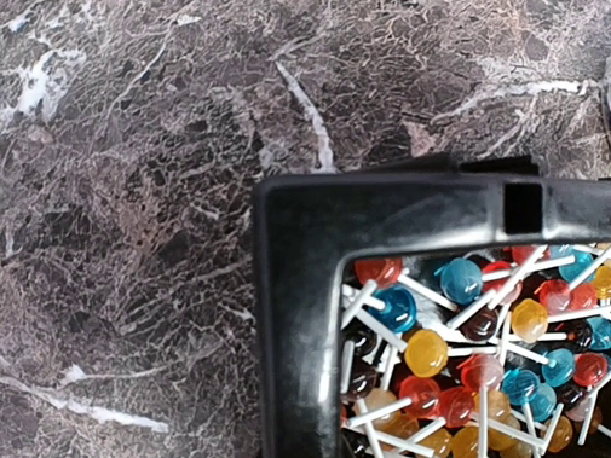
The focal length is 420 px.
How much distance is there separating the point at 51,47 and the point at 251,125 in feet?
0.29

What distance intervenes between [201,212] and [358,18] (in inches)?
3.88

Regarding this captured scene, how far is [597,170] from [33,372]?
0.27m

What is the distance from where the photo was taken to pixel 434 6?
15.8cm

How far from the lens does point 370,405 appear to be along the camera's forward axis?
0.390 ft

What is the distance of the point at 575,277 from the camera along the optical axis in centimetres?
13.2

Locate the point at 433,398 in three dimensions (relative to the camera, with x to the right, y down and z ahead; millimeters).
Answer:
(42, 55, 123)

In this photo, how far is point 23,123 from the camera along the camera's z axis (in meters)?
0.13

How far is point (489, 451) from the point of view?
0.13 meters

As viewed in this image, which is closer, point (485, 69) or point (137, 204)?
point (137, 204)

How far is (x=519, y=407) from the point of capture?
13.4 centimetres

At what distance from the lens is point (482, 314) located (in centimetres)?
12.3

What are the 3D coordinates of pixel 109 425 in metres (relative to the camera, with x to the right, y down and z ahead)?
(-0.076, 0.077, 0.137)

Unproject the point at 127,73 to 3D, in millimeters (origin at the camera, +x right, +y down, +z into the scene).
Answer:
(-66, -59, 138)

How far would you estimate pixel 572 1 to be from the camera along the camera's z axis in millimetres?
173

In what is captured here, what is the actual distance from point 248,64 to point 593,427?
0.21 metres

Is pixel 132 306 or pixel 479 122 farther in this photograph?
pixel 479 122

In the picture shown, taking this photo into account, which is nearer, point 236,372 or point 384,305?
point 384,305

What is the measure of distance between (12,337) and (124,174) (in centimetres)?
8.0

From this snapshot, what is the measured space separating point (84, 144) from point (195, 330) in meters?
0.08

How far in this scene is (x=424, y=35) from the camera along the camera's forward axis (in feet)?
0.52
